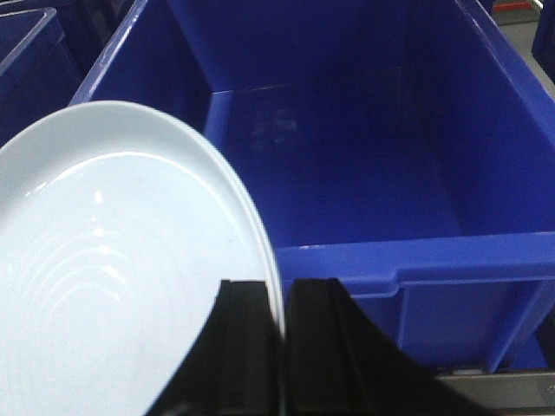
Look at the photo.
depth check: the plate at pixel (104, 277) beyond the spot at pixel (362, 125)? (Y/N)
N.

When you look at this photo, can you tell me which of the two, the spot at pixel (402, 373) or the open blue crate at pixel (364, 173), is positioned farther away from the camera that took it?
open blue crate at pixel (364, 173)

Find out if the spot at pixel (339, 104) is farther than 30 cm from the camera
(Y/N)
Y.

